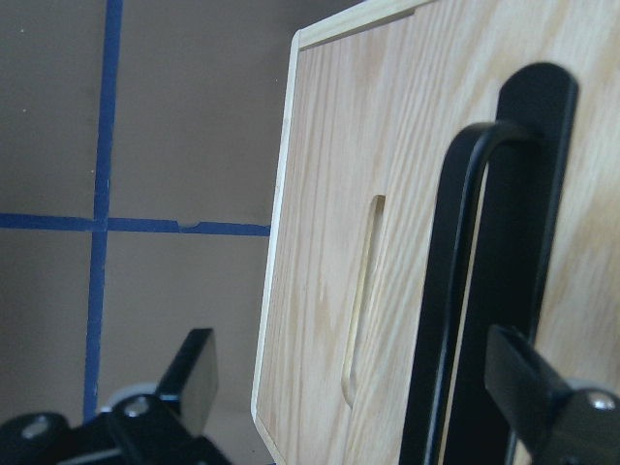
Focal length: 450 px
Input: Pixel (428, 95) vs pixel (176, 132), which is nearer the lens?
Output: Pixel (428, 95).
Input: How much distance separates the camera from pixel (565, 186)? Use centimeters.
Output: 14.5 centimetres.
Input: Depth to pixel (419, 112), please. Use centimeters.
Output: 20.8 centimetres.
Input: Where along the depth axis is pixel (505, 189), counting from the camera? Use centimeters.
Output: 15.9 centimetres.
Input: Give the depth of pixel (125, 411) relative to the camera. Use centimeters.
Output: 9.7 centimetres.
Input: How far off is pixel (570, 304) from whoever took this picture? Use centimeters.
Output: 14.3 centimetres.
Input: If I drew a straight line from pixel (176, 132) to pixel (125, 411), how long would it be? Use centimeters.
Output: 26.9 centimetres.
Input: I want to know how far pixel (505, 189) is from pixel (570, 304). Use centimeters.
Output: 4.3 centimetres.
